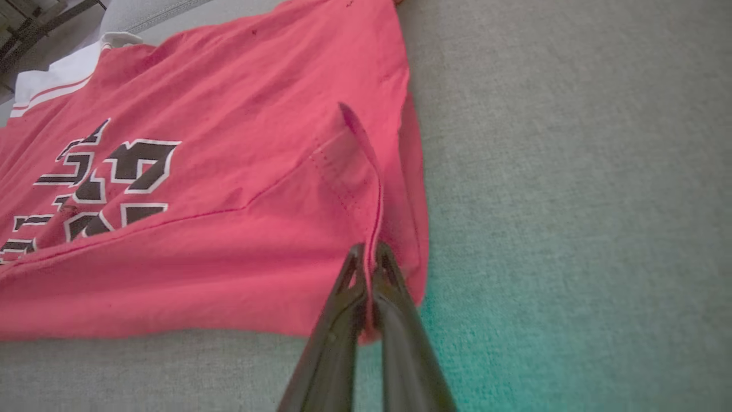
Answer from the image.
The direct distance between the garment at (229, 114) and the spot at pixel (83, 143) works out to 12.1 centimetres.
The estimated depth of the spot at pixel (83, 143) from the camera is 19.2 centimetres.
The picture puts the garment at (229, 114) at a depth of 16.9 centimetres.
